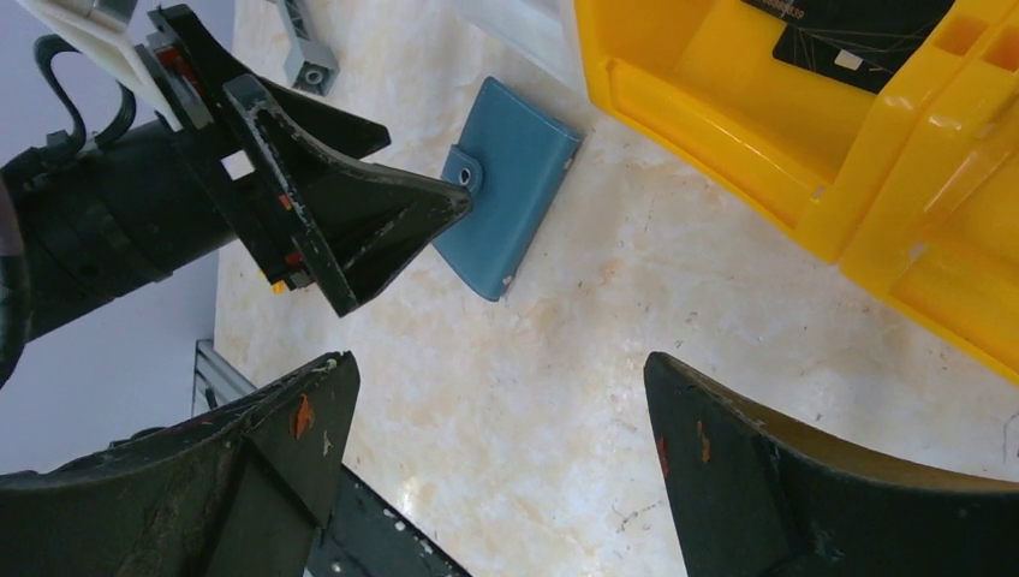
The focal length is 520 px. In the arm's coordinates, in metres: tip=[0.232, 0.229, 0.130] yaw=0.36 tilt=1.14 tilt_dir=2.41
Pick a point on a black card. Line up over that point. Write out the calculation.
Black card: pixel (800, 51)
Spot straight below the gripper: (682, 351)
Offset right in the picture ≈ 0.055 m
Offset up in the picture ≈ 0.115 m
Picture right, in the arm's axes = (cos(yaw), sin(yaw)) = (cos(0.36), sin(0.36)) = (0.936, 0.352)
Picture up, in the arm's axes = (-sin(yaw), cos(yaw)) = (-0.352, 0.936)
Move = offset right × picture right + offset up × picture up = 0.055 × (0.936, 0.352) + 0.115 × (-0.352, 0.936) = (0.011, 0.127) m
Target = tip + move = (0.232, 0.229) + (0.011, 0.127) = (0.243, 0.356) m
Distance to move = √(0.011² + 0.127²) = 0.127 m
Lined up already (within 0.02 m)? 0.127 ≥ 0.02, so no
